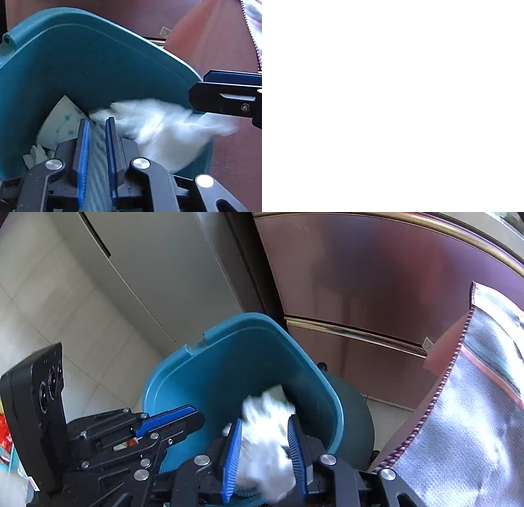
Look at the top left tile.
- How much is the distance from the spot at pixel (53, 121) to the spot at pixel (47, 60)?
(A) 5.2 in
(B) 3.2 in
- B
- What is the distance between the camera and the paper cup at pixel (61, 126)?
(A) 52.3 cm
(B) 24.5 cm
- B
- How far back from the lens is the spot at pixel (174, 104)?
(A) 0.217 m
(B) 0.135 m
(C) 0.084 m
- A
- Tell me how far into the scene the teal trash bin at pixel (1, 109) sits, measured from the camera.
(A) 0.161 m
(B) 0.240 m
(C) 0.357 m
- A
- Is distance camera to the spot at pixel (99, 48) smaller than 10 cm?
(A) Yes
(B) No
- B
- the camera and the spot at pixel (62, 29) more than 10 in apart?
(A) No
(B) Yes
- A
